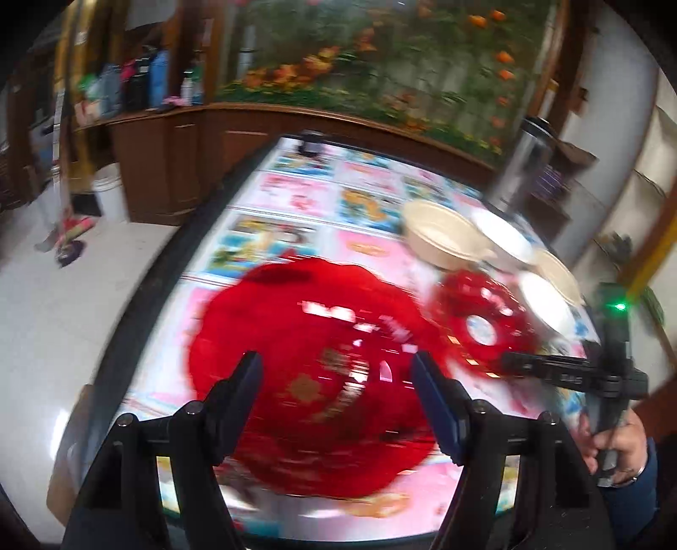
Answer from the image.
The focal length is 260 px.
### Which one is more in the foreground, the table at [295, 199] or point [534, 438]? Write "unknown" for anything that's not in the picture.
Point [534, 438]

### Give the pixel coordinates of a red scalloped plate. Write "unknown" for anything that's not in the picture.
[312, 372]

